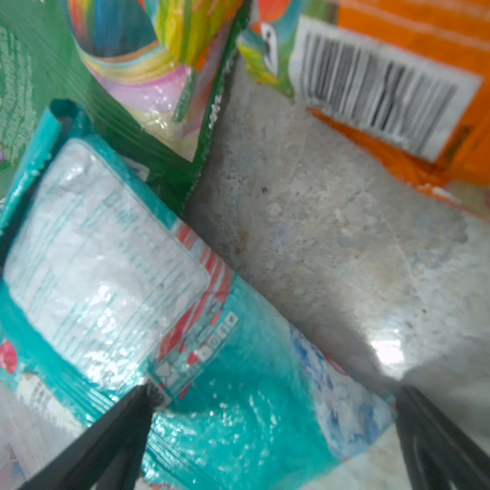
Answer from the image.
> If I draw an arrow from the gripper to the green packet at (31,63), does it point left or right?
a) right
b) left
b
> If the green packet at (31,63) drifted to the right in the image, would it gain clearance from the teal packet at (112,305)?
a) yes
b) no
b
